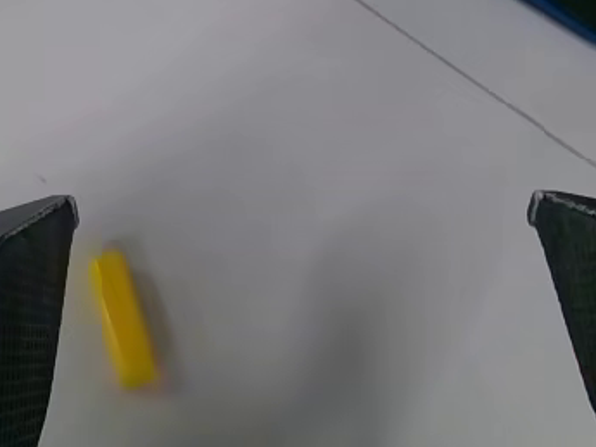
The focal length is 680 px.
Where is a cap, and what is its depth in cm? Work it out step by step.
Location: (120, 318)
Edge pixels: (102, 323), (146, 313)
Apparent span = √((146 − 102)² + (323 − 313)²) = 45 px
Physical span ≈ 1.2 cm
Distance from the camera = focal length × physical span / apparent span = 680 × 1.2 / 45 = 18.1 cm
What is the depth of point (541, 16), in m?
0.33
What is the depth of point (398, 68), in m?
0.28
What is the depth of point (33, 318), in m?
0.08
